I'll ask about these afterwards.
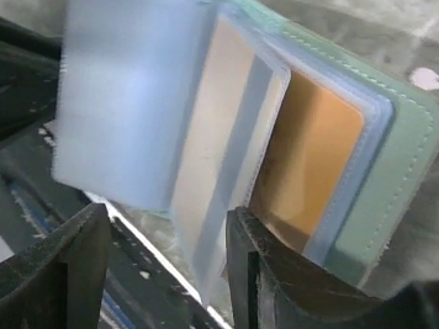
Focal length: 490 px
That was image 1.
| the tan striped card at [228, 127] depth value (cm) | 15.7 |
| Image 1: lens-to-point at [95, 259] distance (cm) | 14.3 |
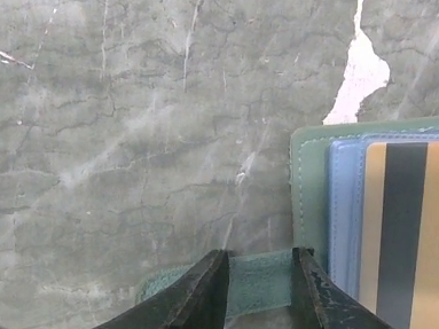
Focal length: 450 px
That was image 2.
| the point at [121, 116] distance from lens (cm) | 13.9 |
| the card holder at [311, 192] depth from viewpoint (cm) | 14.7 |
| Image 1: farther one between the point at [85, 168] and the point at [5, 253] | point at [5, 253] |
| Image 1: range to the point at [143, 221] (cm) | 23.9 |
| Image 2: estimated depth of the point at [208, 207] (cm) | 14.8 |
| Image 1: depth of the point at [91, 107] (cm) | 19.1 |
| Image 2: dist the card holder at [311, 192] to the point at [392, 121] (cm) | 3.6 |
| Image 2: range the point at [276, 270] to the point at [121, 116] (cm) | 7.2 |
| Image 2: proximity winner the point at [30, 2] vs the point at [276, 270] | point at [30, 2] |
